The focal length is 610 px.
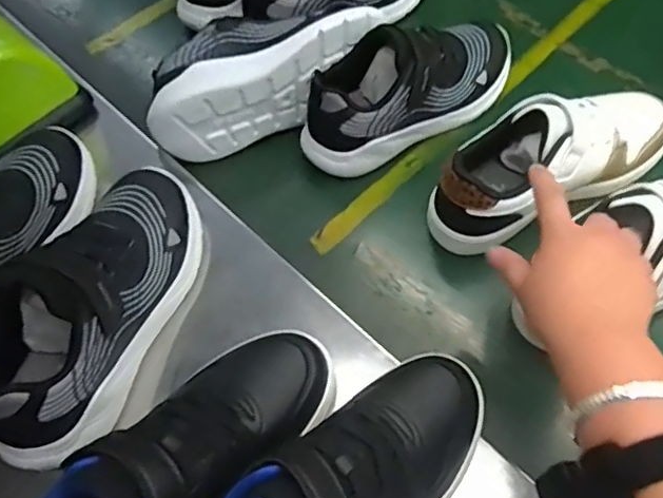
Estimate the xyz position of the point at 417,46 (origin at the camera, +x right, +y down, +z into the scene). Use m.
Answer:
(0.073, -0.168, 0.508)

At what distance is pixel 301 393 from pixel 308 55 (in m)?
0.297

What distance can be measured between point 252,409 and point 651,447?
233 millimetres

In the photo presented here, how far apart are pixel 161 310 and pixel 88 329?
0.252 ft

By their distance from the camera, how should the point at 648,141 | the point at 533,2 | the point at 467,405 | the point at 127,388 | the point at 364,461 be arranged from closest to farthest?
the point at 364,461
the point at 467,405
the point at 127,388
the point at 648,141
the point at 533,2

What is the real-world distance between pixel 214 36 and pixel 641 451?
48.0 centimetres

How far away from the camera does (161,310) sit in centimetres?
47.1

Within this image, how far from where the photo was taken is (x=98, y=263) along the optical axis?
1.405ft

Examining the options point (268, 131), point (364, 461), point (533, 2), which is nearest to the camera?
point (364, 461)

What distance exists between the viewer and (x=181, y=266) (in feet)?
1.571

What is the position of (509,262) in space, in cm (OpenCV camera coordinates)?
(11.4, 0.9, 37.9)

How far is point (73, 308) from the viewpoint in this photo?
1.298 ft

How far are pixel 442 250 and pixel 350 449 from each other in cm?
23.6

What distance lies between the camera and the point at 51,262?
41.6 centimetres

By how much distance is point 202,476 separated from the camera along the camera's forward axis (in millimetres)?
349

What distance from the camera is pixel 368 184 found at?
0.568 meters

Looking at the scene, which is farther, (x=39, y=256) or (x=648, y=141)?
(x=648, y=141)

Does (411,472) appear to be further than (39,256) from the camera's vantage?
No

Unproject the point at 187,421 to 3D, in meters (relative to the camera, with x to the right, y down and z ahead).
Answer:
(-0.084, 0.102, 0.368)

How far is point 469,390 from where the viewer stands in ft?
1.307

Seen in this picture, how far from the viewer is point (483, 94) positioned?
57.8 cm

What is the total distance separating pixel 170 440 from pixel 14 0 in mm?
696

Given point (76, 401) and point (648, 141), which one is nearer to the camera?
point (76, 401)
